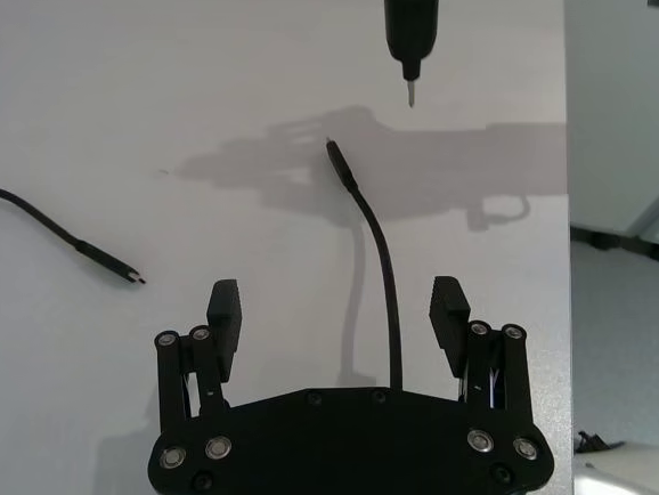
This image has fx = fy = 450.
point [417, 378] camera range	7.8 in
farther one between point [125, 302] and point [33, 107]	point [33, 107]
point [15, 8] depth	15.1 in
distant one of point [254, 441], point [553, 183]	point [553, 183]
